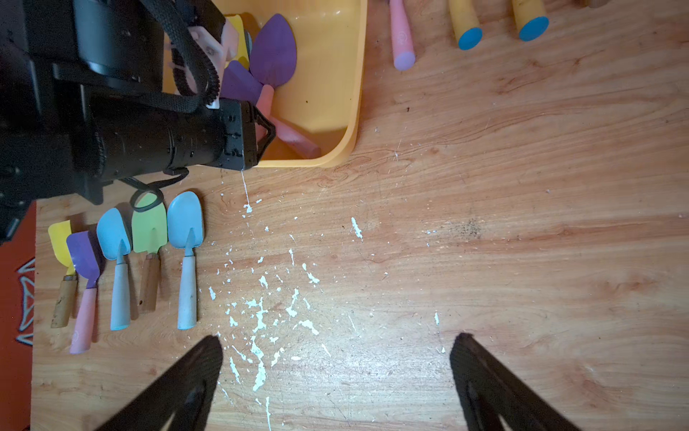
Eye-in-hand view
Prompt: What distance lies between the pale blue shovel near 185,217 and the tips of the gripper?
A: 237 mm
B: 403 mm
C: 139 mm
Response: B: 403 mm

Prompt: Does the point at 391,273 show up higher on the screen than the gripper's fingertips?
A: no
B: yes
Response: B: yes

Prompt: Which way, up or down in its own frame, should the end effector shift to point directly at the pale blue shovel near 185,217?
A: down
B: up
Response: A: down

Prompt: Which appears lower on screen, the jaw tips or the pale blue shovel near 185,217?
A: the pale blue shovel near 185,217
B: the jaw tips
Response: B: the jaw tips

